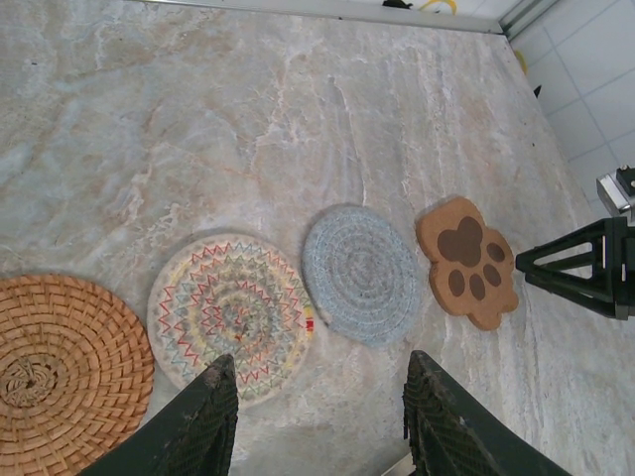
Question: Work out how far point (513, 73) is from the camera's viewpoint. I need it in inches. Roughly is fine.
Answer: 21 in

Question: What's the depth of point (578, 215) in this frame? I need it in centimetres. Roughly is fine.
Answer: 49 cm

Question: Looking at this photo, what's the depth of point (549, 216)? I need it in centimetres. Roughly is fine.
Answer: 46 cm

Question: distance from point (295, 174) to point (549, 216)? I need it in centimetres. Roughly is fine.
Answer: 33 cm

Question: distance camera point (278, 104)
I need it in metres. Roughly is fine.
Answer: 0.32 m

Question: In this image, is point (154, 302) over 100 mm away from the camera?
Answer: Yes

